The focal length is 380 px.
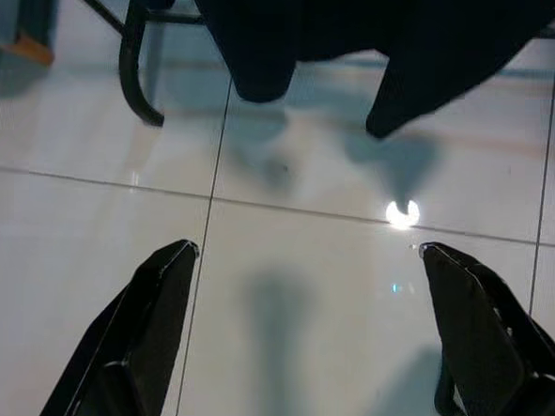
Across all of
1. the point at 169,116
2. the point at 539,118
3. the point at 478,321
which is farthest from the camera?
the point at 169,116

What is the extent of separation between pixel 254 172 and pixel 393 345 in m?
0.381

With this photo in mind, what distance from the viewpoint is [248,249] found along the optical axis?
27.14 inches

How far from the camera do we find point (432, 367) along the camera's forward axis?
60.9cm

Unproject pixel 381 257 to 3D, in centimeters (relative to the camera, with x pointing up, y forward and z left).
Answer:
(-8.3, 63.1, -17.3)

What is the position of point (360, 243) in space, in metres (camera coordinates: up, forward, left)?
(-0.060, 0.642, -0.140)

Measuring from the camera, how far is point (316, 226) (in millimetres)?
665

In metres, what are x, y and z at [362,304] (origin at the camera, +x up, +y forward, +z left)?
(-0.161, 0.635, -0.141)

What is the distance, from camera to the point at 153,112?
27.92 inches

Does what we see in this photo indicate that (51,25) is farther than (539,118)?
Yes

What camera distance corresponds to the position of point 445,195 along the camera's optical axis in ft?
2.017

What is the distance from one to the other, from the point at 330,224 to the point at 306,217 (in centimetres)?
4.3

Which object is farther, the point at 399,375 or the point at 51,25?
the point at 51,25

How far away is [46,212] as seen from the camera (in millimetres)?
812

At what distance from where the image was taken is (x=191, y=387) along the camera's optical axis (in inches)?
26.97

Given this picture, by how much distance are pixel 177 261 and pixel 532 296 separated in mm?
639

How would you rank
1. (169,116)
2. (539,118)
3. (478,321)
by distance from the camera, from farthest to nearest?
(169,116)
(539,118)
(478,321)

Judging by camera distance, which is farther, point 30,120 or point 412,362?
point 30,120

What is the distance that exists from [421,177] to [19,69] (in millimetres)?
878

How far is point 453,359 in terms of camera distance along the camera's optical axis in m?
0.095

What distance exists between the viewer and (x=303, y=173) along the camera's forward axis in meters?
0.679

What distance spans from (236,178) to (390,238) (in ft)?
0.961

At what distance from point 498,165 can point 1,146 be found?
0.999m
